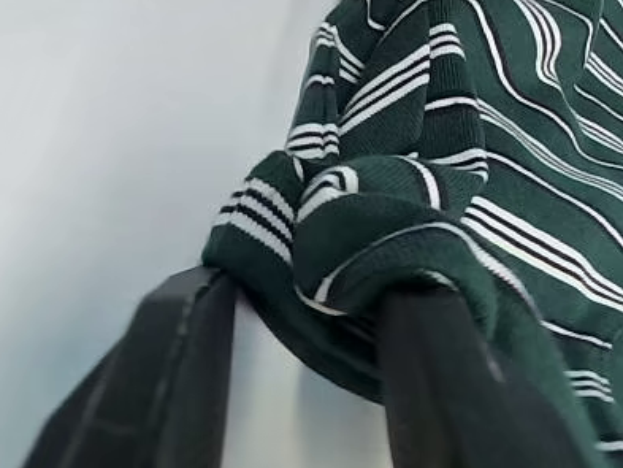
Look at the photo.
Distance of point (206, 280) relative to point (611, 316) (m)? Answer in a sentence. In the real scene, point (611, 316) and point (206, 280) are separated by 0.125 meters, point to point.
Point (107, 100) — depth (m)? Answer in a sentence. The image puts point (107, 100) at a depth of 0.107 meters.
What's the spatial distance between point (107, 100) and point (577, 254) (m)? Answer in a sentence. As the crow flies, point (107, 100) to point (577, 254) is 0.136 meters.
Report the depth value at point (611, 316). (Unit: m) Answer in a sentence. The z-distance from the camera to point (611, 316) is 0.146 meters.
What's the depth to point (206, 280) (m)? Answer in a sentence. From where the picture was taken, point (206, 280) is about 0.081 meters away.
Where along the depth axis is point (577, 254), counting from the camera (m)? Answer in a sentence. The distance between the camera and point (577, 254) comes out to 0.148 meters.
